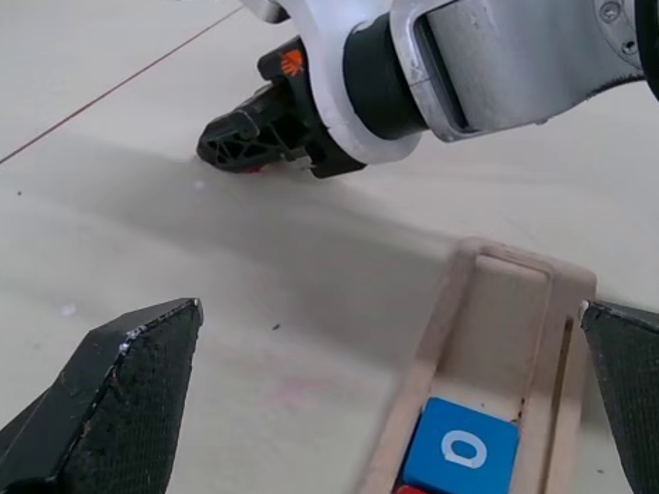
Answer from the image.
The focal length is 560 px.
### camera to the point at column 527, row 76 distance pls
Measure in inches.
around 7 inches

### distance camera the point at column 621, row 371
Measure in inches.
around 3 inches

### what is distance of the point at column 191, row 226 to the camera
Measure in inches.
around 10 inches

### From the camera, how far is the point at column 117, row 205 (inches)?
around 10 inches

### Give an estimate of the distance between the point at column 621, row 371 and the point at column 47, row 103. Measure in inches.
around 12 inches

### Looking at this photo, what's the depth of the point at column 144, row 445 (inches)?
around 3 inches

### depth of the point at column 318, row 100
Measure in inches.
around 9 inches

